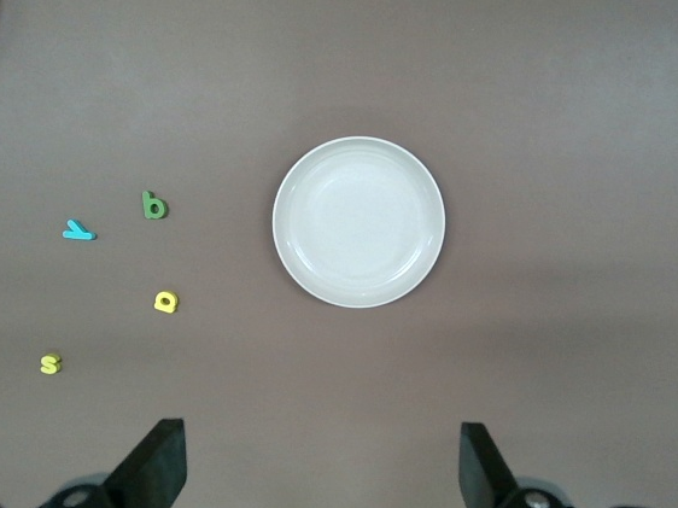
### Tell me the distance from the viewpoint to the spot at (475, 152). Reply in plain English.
The camera is separated from the spot at (475, 152) by 54.0 cm.

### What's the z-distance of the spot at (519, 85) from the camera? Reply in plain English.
The spot at (519, 85) appears at a camera distance of 52.4 cm.

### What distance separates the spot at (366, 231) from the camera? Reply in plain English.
The spot at (366, 231) lies at roughly 55.8 cm from the camera.

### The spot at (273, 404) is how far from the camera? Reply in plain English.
The distance from the camera to the spot at (273, 404) is 61.0 cm.

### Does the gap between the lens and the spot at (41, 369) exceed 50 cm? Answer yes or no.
Yes

